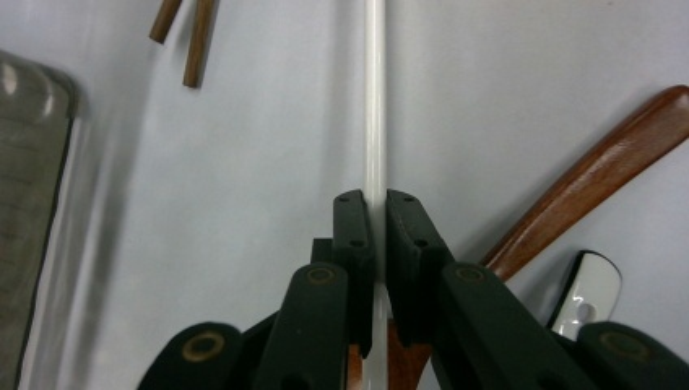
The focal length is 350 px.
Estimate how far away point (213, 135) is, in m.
0.120
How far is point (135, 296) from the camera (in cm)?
12.6
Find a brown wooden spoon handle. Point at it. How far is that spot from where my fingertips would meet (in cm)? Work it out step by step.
Where the fingertips would meet: pixel (376, 215), depth ≈ 11.2 cm
Brown wooden spoon handle: pixel (652, 132), depth ≈ 10.6 cm
Ahead = object depth - fingertip depth = 10.6 - 11.2 = -0.6 cm
Right of the fingertips ≈ 8.4 cm
Down from the fingertips ≈ -2.6 cm
Straight-line distance = √(ahead² + right² + down²) = √((-0.6)² + 8.4² + (-2.6)²) = 8.8 cm
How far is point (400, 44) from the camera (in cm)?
11.4
